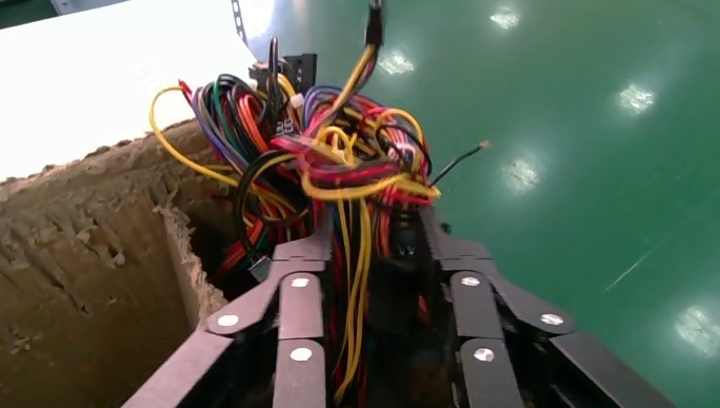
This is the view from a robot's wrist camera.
If I drew a straight line from the point at [212, 98] to the point at [171, 183], how long would it be, in metres? -> 0.06
From where this photo was taken, how far away is the point at [212, 98], in metres? -> 0.18
Give me the range from the camera to the point at [580, 70]. Measure in metres. -> 1.85
Estimate depth: the point at [390, 53]. Measure in metres. -> 1.85
Is the point at [541, 105] or the point at [171, 183] the nearer one? -> point at [171, 183]
Determine the distance from the point at [211, 8] to the point at [580, 70]. Measure in metres. -> 1.56
does the point at [705, 124] exceed 0.9 metres in distance from the camera -> Yes.
